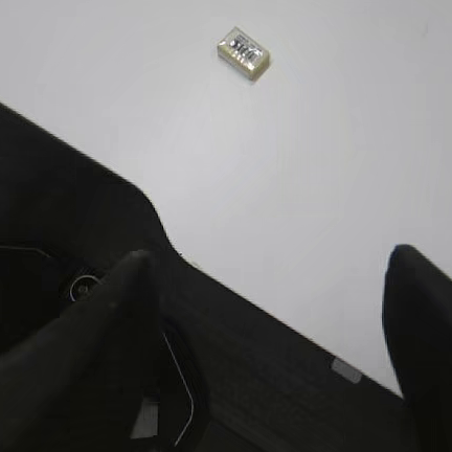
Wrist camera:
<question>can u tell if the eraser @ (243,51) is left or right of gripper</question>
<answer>Left</answer>
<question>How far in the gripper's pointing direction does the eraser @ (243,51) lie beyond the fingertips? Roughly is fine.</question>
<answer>26 cm</answer>
